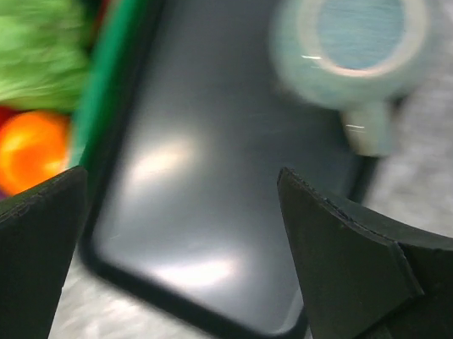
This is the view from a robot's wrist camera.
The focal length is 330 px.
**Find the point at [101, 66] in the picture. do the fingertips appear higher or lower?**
Lower.

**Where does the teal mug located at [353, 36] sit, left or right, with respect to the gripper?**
Right.

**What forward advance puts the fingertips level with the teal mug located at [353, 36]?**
Around 0.107 m.

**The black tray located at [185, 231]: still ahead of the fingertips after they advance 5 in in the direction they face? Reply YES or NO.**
NO.

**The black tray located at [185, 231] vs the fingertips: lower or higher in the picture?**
Lower.

